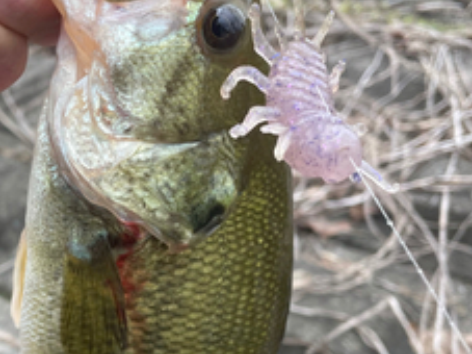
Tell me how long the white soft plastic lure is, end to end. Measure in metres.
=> The estimated length of the white soft plastic lure is 0.062 meters.
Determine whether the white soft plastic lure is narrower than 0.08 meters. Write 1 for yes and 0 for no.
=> 1
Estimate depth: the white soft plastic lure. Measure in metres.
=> The photo places the white soft plastic lure at a depth of 0.292 meters.
